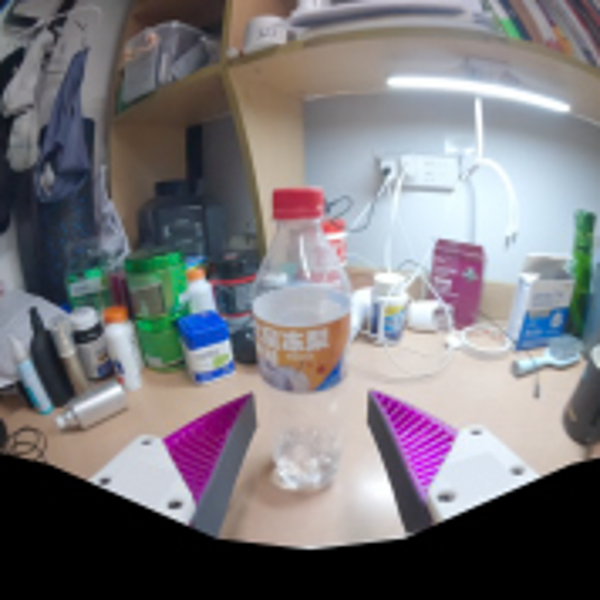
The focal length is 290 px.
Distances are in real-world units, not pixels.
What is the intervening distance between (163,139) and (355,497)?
0.882 m

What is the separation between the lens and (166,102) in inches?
18.29

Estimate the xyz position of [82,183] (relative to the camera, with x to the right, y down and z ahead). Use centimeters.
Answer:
(-45.8, -23.1, 44.7)

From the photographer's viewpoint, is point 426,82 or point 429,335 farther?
point 429,335

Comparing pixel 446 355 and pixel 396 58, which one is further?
pixel 446 355

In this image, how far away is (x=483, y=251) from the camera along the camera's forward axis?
422 mm

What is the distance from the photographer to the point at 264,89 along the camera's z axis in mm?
431

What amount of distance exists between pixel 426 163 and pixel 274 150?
0.344 metres

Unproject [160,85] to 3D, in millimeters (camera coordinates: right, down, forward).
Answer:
(-284, -414, 411)

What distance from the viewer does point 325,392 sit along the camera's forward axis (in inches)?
6.55

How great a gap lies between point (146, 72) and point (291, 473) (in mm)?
706

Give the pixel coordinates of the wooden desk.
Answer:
(507, 439)

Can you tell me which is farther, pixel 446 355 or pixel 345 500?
pixel 446 355

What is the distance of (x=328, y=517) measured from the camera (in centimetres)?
20.0

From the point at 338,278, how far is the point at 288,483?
0.187m

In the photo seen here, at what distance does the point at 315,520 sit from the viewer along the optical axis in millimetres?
197

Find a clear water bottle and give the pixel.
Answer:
(301,318)

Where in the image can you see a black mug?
[598, 399]

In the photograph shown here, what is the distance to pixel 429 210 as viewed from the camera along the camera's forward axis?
627mm

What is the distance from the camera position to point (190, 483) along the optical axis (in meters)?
0.073
